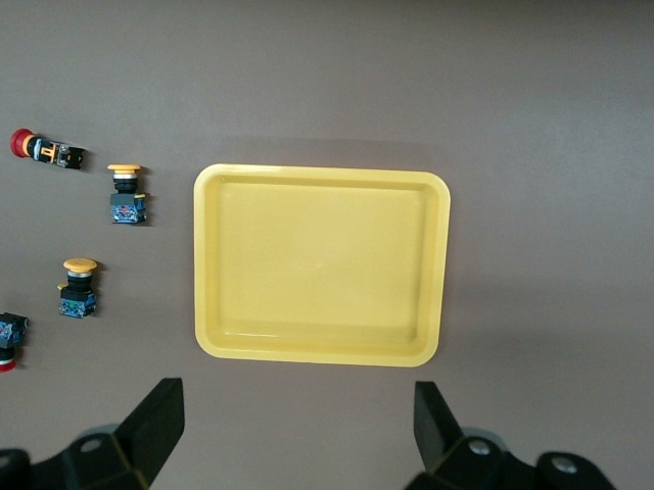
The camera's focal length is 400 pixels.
The span of the yellow tray from edge to edge is thirty-three centimetres.
The yellow tray sits fifty-five centimetres from the camera.
